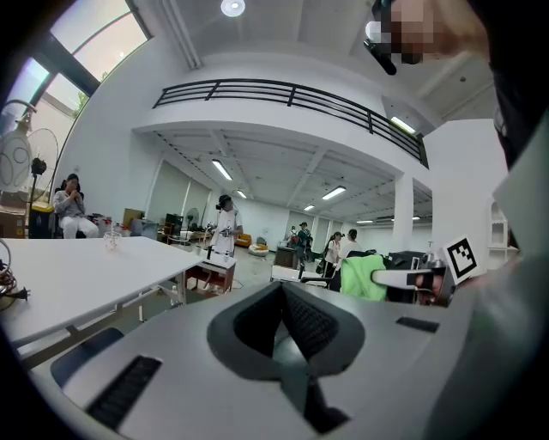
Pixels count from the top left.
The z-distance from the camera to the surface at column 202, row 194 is 17.3 feet.
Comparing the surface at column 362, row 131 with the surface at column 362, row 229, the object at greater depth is the surface at column 362, row 229.
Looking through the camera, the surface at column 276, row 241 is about 19.2 feet away.
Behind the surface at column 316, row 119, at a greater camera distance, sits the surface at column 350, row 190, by 6.7 feet.
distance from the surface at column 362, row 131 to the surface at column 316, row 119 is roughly 2.6 feet
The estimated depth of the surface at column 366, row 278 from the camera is 0.6 feet.
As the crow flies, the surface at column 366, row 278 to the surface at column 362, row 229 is 24.4 feet.
